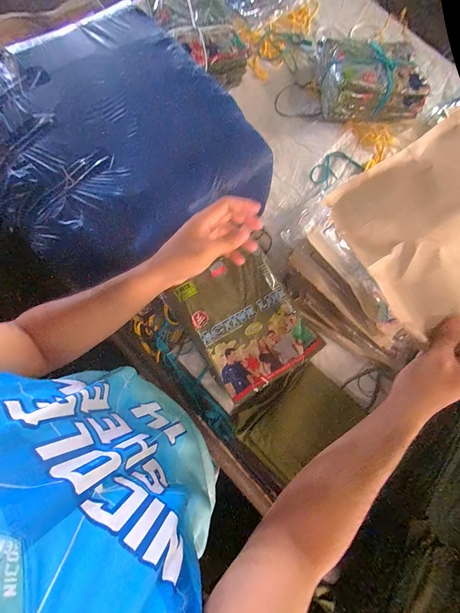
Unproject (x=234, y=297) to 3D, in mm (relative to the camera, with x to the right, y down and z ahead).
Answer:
(9, -19, 570)

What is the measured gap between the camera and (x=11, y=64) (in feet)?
1.676

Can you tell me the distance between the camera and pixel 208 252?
0.333m

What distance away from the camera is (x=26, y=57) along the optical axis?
19.88 inches

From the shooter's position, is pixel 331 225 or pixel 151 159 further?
pixel 331 225

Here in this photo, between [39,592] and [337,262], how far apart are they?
0.563 metres

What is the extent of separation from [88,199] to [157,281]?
0.212 meters

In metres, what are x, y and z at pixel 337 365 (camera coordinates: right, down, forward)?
(0.242, 0.132, 0.613)

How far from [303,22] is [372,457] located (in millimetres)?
1195

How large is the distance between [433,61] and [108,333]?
1.287 m

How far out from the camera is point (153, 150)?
0.468 metres

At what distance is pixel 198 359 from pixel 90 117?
1.627 ft

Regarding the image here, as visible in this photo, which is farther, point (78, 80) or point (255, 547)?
point (78, 80)

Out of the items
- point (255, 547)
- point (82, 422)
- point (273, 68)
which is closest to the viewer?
point (82, 422)

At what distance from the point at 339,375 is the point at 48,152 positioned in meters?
0.700

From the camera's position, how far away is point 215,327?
53.2cm

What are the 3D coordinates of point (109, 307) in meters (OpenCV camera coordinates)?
(-0.165, 0.001, 0.373)

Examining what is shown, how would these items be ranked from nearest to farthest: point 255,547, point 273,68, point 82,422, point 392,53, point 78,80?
1. point 82,422
2. point 255,547
3. point 78,80
4. point 392,53
5. point 273,68

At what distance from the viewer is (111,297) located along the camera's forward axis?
36.6 cm

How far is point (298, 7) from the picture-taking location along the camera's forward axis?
0.867m

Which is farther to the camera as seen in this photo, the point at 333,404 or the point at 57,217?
the point at 333,404

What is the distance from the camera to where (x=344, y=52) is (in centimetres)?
70.4

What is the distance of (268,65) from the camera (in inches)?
32.27
